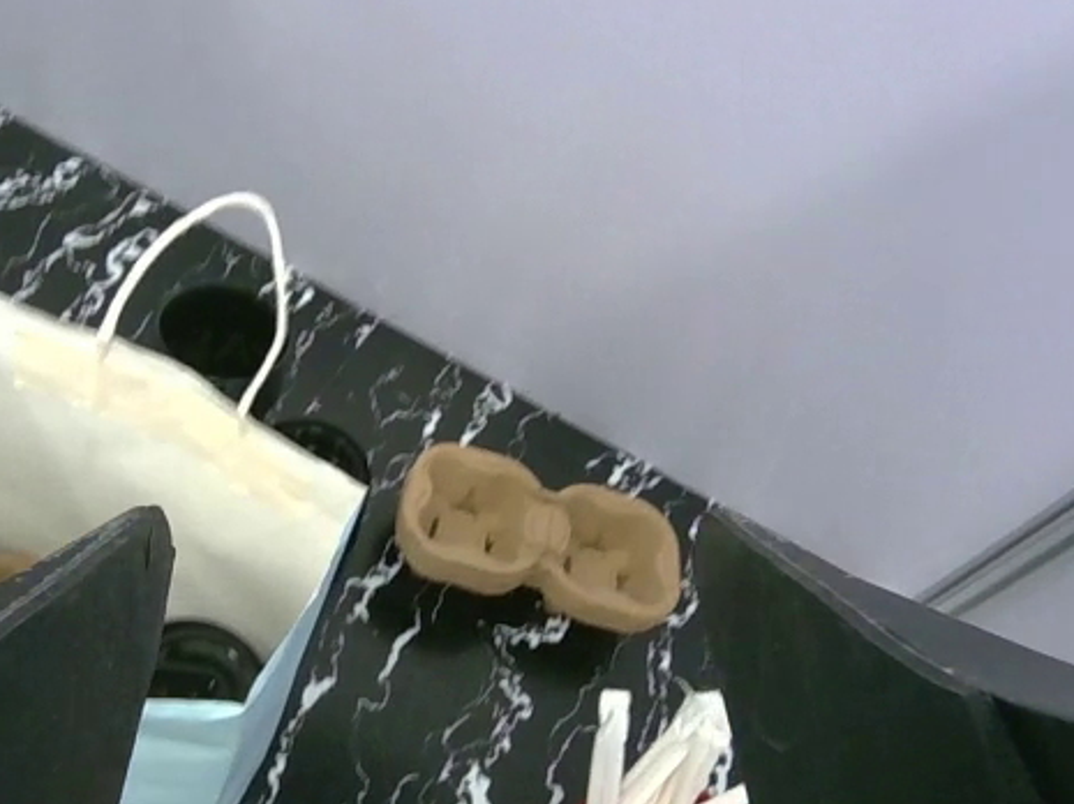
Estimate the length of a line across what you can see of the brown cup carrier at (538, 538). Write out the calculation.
Physical span ≈ 21.7 cm
Edges: (403, 498), (679, 581)
Span in pixels = sqrt((679 - 403)^2 + (581 - 498)^2) = 288 px
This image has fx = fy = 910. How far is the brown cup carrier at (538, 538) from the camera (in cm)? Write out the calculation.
Depth = focal length * physical span / span in pixels = 910 * 21.7 / 288 = 68.6 cm
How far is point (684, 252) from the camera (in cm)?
68.0
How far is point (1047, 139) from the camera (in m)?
0.533
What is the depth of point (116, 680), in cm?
12.4
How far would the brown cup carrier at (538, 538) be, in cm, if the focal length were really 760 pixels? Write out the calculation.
Depth = focal length * physical span / span in pixels = 760 * 21.7 / 288 = 57.3 cm
